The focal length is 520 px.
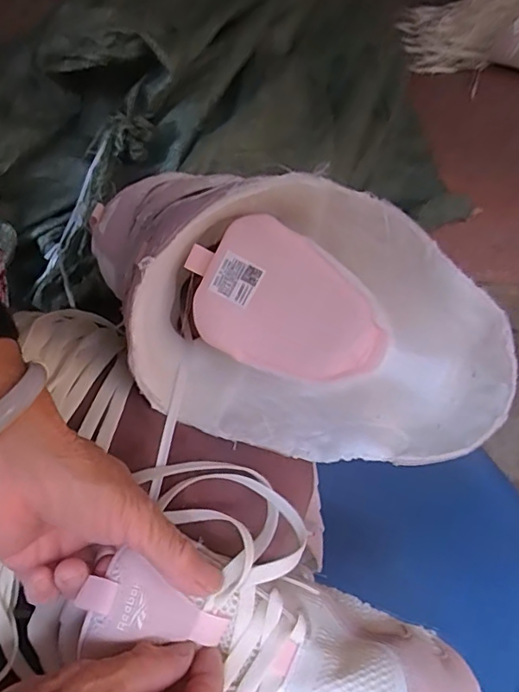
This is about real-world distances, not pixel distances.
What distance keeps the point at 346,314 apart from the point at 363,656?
18.0 centimetres

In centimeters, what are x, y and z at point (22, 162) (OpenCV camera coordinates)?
(-32.1, -24.3, 70.0)

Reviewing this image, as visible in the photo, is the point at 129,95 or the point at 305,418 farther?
the point at 129,95

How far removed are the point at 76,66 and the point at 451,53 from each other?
80.3 cm

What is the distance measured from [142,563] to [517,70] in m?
1.22

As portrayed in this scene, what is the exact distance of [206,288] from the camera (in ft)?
1.01

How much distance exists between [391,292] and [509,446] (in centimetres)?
54.6

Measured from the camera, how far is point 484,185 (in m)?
1.05

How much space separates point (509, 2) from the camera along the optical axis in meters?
1.08

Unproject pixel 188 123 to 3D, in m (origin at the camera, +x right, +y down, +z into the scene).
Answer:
(-0.092, -0.276, 0.679)

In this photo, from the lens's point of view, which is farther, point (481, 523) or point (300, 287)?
point (481, 523)

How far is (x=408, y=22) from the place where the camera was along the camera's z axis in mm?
1173

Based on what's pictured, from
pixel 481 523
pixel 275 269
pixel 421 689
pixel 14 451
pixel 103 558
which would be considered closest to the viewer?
pixel 14 451

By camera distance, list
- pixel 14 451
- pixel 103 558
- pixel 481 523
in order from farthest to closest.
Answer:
pixel 481 523
pixel 103 558
pixel 14 451

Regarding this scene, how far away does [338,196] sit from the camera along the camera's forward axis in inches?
10.83

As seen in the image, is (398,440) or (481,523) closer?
(398,440)

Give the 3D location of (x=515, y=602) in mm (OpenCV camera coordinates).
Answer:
(291, 297, 601)

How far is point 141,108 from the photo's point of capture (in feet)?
2.19

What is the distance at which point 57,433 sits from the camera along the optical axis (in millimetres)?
215

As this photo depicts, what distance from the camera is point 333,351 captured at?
1.012 feet

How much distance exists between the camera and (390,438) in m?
0.28

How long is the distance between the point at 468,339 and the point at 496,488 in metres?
0.43

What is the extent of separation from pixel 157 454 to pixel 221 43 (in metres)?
0.65
